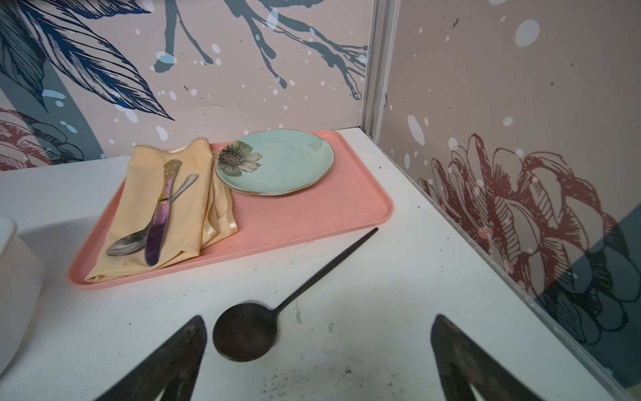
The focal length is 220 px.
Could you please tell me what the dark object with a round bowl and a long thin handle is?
A ladle or large spoon
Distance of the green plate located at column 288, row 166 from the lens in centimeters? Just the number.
38.6
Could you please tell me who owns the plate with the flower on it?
I can't tell from the photo.
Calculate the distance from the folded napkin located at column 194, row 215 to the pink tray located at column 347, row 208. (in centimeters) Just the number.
19.8
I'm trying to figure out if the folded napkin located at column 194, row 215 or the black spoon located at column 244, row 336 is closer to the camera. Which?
black spoon
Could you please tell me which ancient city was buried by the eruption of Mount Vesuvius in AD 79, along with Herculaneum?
Pompeii
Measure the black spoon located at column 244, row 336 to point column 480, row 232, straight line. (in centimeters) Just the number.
34.0
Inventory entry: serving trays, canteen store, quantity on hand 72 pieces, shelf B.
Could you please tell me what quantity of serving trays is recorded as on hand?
The recorded quantity on hand is 72 pieces.
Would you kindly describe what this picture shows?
A pink tray holding a yellow cloth, cutlery and a pale green plate sits on a white surface, with a dark long-handled spoon in front and floral-patterned walls behind.
